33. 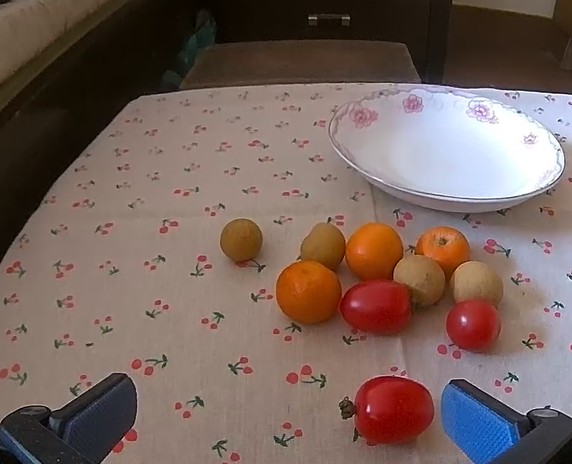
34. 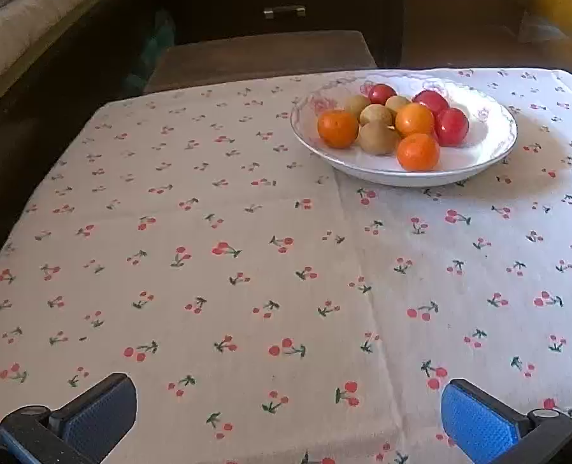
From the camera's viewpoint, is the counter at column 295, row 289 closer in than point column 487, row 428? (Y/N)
N
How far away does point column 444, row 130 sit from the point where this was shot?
37.2 centimetres
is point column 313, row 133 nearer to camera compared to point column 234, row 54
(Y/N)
Y
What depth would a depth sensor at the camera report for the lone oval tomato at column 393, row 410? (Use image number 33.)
18.8 centimetres
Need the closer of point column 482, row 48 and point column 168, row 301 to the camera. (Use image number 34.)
point column 168, row 301
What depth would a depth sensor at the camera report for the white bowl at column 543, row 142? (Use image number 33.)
35.1 centimetres
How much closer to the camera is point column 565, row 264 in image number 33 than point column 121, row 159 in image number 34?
14.0 centimetres
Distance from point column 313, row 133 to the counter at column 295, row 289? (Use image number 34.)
15.8 centimetres
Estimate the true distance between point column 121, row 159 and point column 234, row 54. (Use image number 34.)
26.1 centimetres
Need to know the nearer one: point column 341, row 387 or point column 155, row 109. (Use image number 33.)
point column 341, row 387
